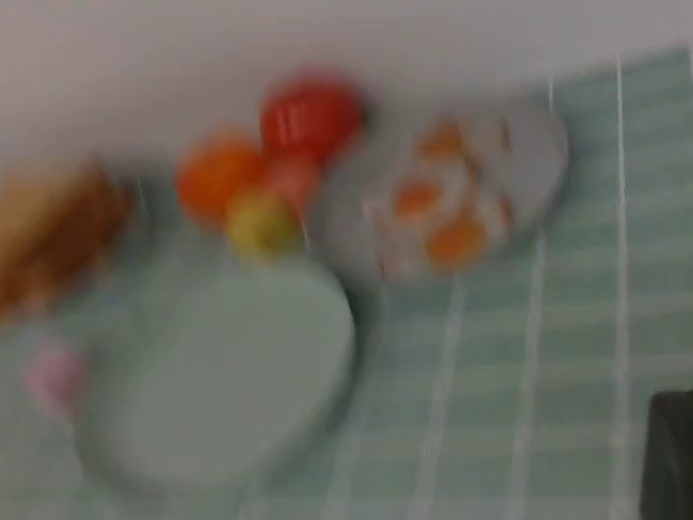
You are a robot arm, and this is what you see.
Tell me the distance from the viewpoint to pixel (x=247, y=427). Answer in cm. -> approximately 51.5 cm
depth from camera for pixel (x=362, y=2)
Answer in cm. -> approximately 62.0 cm
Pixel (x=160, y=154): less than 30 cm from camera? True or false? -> false
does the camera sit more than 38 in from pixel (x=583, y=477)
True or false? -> false
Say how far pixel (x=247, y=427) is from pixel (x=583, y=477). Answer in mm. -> approximately 196 mm
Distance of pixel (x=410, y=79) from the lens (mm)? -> approximately 667 mm
